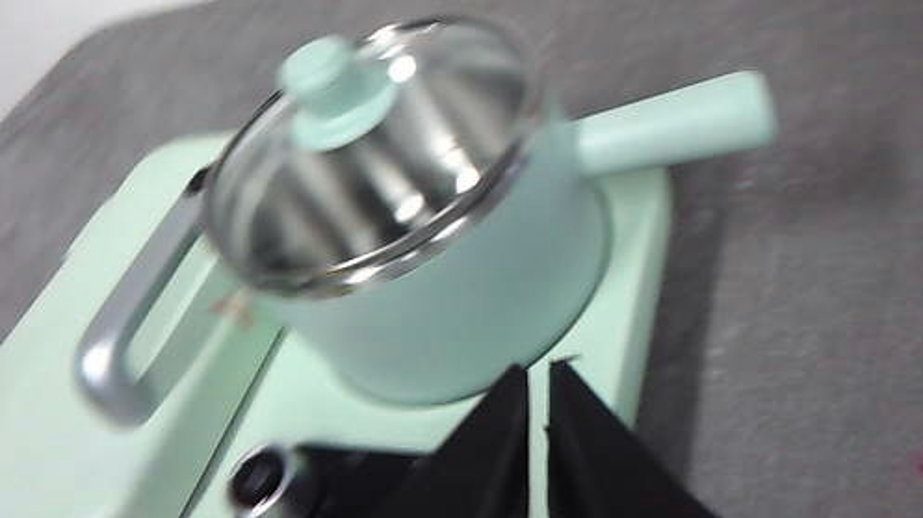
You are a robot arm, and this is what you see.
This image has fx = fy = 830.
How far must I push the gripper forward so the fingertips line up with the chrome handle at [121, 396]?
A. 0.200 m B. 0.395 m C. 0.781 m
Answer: A
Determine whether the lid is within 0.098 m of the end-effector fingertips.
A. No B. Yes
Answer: A
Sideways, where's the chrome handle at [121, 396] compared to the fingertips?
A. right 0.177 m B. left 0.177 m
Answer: B
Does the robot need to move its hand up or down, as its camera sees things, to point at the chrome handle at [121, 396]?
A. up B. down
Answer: B
